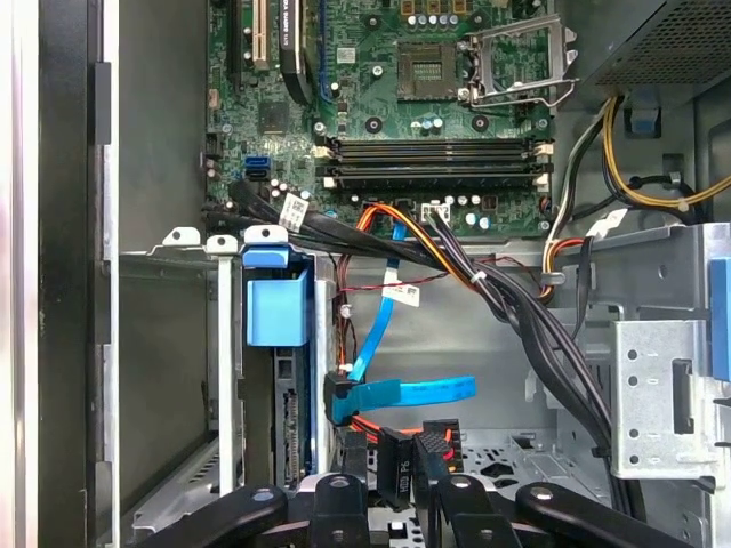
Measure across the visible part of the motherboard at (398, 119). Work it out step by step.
Real size ≈ 24.5 cm
Edges: (208, 119), (551, 119)
Apparent size = 551 − 208 = 343 px
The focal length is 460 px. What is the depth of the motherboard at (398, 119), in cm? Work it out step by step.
Depth = focal length × real size / apparent size = 460 × 24.5 / 343 = 32.9 cm
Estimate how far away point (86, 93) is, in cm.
16.7
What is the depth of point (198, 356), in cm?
31.5
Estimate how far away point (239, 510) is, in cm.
9.8
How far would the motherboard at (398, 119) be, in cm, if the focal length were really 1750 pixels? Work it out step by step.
Depth = focal length × real size / apparent size = 1750 × 24.5 / 343 = 125.0 cm
